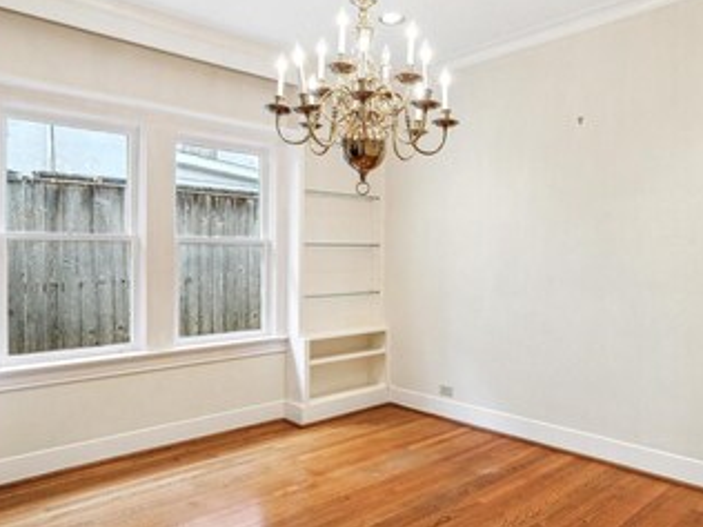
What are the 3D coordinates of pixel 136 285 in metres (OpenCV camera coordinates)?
(-1.45, 0.16, 4.14)

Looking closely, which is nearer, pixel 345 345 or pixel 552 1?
pixel 552 1

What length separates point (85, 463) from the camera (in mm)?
3815

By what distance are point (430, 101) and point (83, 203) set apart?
2.64 meters

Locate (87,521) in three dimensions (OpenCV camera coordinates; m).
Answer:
(-1.32, 1.31, 3.06)

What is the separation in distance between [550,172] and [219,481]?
296 centimetres

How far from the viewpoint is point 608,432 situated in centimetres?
364

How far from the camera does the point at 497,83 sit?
4320mm

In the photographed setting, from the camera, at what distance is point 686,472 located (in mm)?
3238

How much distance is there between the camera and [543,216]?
13.1 ft

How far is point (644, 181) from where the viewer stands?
11.3 feet

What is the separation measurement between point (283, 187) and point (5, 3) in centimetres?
214

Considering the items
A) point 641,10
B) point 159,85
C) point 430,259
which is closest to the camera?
point 641,10

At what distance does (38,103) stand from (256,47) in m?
1.55

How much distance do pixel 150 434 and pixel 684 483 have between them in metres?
3.44

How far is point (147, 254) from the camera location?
4.11 metres

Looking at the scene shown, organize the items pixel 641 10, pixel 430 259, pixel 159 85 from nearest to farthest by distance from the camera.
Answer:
pixel 641 10 < pixel 159 85 < pixel 430 259

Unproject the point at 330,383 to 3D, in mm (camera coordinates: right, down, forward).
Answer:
(-156, 1049, 5055)

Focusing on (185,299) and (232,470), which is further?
(185,299)

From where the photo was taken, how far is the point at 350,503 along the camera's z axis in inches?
125

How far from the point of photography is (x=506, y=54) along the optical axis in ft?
13.9

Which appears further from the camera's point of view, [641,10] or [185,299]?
[185,299]

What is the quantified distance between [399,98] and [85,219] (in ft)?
8.00
